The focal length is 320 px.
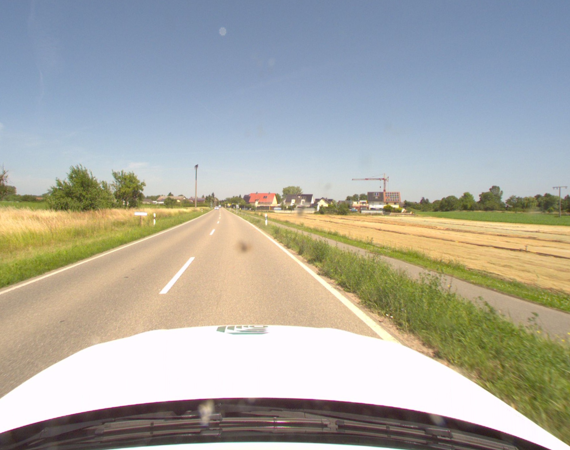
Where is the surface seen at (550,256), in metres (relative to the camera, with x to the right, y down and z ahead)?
(13.61, 1.57, 19.13)

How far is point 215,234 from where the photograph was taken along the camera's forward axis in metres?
17.2

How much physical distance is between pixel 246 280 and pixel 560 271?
44.0 feet

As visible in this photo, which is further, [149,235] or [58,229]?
[149,235]

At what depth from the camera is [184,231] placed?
19.2 meters

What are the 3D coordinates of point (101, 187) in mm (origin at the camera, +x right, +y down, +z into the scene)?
(-22455, -4431, 35331)

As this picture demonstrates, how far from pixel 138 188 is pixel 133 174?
2283 millimetres

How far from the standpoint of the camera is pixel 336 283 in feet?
21.7

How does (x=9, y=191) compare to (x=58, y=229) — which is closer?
(x=58, y=229)

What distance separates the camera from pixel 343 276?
6423 mm

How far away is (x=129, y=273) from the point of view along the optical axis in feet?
22.7

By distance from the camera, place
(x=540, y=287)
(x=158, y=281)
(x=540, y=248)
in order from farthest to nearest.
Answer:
(x=540, y=248)
(x=540, y=287)
(x=158, y=281)

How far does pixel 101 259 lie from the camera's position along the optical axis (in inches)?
342

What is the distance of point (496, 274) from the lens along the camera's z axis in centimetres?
1300

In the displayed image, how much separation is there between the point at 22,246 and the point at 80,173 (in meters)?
23.2

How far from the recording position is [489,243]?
2569 centimetres

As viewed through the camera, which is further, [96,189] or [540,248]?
[96,189]

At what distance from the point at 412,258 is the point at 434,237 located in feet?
57.5

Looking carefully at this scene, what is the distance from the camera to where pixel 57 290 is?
5392 mm

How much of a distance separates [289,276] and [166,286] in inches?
103

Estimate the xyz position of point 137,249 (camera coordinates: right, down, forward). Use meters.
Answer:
(-5.48, 0.88, 10.98)

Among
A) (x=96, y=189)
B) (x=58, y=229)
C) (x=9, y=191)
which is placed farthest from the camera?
(x=9, y=191)

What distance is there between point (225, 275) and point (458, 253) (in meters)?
15.6
